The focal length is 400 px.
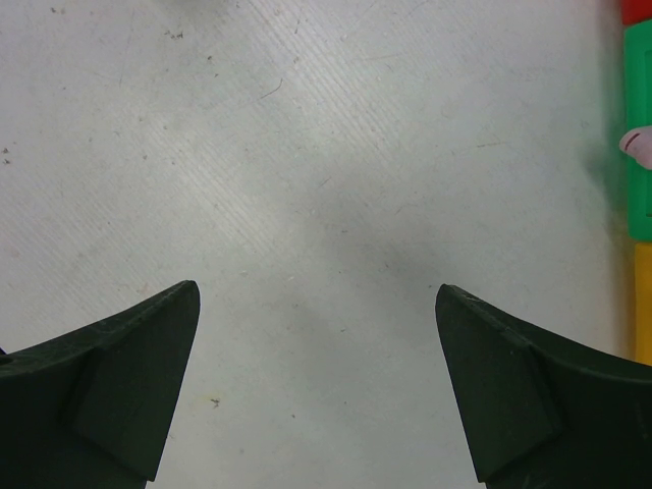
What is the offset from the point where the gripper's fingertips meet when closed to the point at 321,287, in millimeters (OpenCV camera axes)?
(1, 13, 135)

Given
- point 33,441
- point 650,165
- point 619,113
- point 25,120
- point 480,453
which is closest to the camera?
point 33,441

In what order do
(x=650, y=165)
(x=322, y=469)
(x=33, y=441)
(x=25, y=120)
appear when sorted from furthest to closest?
(x=322, y=469) → (x=25, y=120) → (x=650, y=165) → (x=33, y=441)

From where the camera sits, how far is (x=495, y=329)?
9.9 centimetres

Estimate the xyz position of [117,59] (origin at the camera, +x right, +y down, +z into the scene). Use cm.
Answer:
(-13.6, -12.1, 26.2)

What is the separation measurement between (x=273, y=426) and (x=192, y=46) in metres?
0.278

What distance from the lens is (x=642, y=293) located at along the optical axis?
237mm

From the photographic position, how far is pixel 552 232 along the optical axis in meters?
0.266

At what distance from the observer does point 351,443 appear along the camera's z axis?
0.307m

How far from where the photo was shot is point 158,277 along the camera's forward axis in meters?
0.291

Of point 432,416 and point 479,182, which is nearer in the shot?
point 479,182

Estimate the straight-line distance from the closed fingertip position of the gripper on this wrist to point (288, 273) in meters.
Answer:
0.136

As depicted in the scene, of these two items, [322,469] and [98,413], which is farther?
[322,469]

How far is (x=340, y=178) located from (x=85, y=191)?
0.594 ft

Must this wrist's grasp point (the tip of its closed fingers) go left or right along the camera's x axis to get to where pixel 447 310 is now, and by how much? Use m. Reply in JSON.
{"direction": "right", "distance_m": 0.045}

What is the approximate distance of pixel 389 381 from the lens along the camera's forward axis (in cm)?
29.5

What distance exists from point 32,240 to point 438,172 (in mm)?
295

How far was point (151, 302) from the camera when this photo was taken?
0.120m

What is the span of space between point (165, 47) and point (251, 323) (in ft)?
0.642

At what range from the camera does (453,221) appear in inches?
10.58

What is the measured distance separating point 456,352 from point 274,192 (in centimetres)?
17.8

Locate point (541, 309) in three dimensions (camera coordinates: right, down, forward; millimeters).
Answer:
(151, 46, 276)

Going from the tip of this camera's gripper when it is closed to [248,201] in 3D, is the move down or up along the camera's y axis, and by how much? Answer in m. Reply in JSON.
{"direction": "up", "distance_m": 0.047}

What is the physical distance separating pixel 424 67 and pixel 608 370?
0.224m

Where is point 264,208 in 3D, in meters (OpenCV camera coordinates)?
(-0.041, -0.024, 0.276)

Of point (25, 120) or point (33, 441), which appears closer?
point (33, 441)

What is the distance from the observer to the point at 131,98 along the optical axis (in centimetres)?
26.7
